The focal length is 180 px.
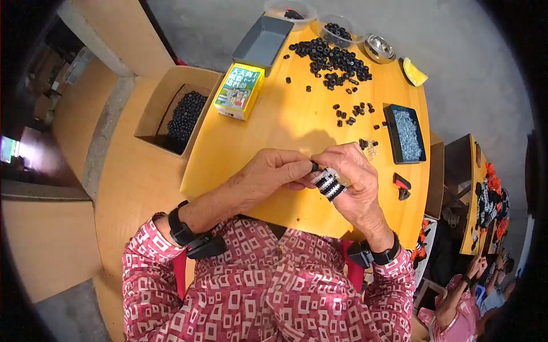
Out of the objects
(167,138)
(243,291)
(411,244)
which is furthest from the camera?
(167,138)

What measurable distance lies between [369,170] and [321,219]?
15.9 cm

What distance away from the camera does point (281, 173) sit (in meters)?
0.218

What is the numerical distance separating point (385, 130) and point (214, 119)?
38.7 cm

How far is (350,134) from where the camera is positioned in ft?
1.129

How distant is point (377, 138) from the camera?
13.63 inches

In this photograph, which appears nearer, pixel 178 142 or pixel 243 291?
pixel 243 291

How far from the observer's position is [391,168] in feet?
1.115

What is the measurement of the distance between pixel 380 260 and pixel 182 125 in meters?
0.917

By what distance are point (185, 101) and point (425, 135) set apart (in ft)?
3.347

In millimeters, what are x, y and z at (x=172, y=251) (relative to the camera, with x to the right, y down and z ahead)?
(-152, 121, 222)

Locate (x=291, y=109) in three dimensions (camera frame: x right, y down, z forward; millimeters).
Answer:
(42, -130, 338)

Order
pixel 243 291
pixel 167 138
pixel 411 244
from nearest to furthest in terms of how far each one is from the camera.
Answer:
1. pixel 243 291
2. pixel 411 244
3. pixel 167 138

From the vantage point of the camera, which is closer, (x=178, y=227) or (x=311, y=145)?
(x=178, y=227)

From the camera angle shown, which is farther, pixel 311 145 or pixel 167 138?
pixel 167 138

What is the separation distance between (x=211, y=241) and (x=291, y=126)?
0.251 meters

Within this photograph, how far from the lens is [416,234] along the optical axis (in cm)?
32.2

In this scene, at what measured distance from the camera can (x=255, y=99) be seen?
1.085 ft

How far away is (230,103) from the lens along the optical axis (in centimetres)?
28.8

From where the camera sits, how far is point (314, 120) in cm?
33.8

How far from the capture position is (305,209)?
317 millimetres

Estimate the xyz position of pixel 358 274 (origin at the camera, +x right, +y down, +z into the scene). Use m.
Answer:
(0.196, 0.226, 0.311)

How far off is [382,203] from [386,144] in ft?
0.455
